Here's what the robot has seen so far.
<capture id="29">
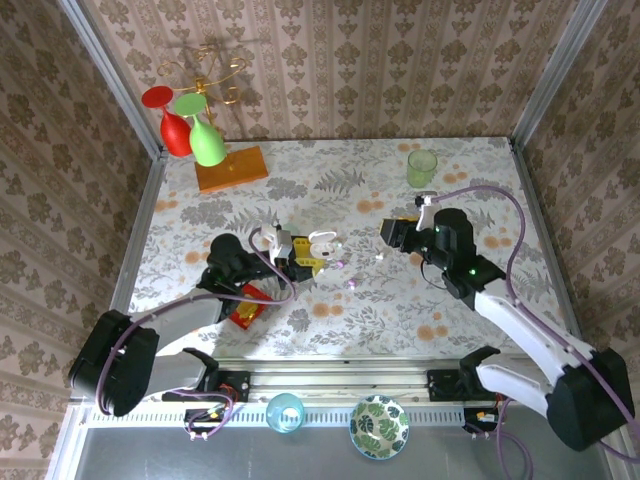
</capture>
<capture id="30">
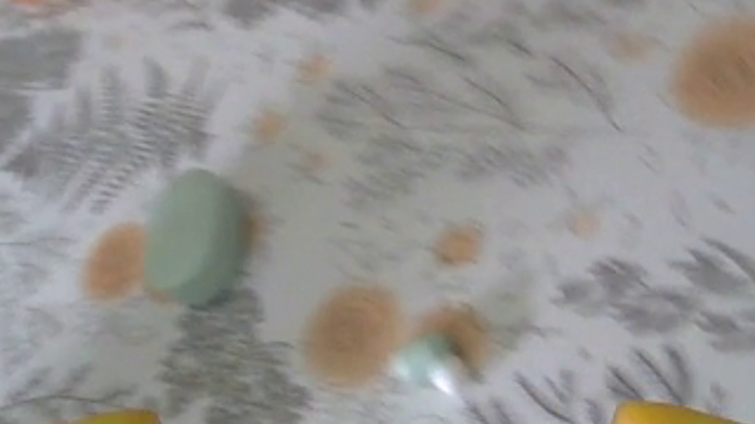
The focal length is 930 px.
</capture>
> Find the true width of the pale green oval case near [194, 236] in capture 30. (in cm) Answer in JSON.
{"answer_cm": 4.8}
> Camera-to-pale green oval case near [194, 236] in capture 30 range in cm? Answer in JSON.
{"answer_cm": 39.0}
